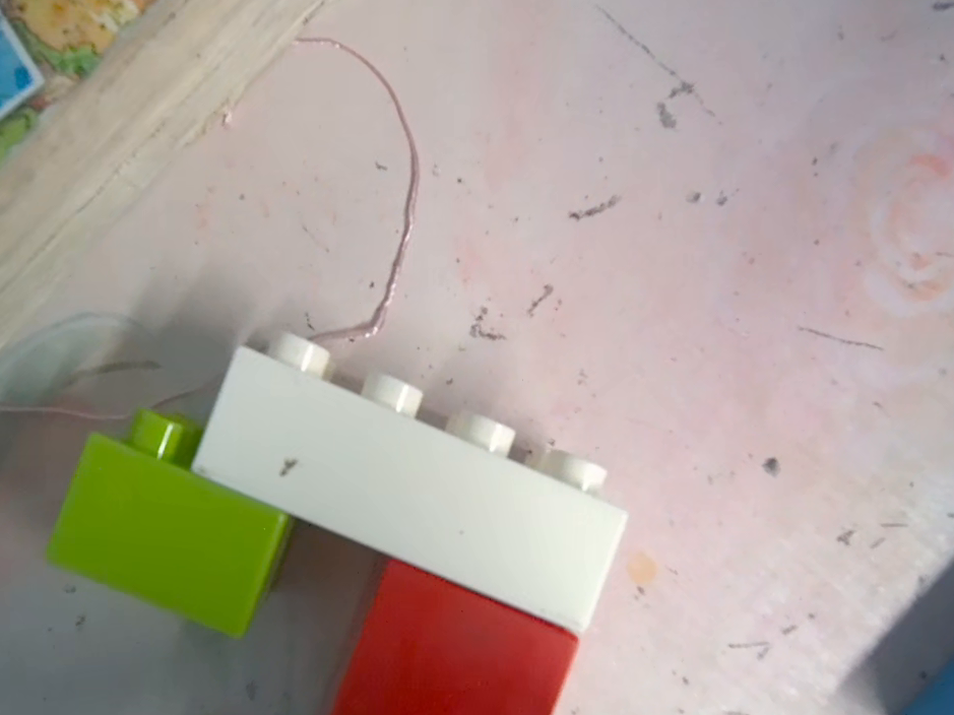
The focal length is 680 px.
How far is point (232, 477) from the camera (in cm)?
10.4
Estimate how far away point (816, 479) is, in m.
0.136
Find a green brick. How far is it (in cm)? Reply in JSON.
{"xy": [159, 534], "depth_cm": 10.3}
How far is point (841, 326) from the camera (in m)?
0.135
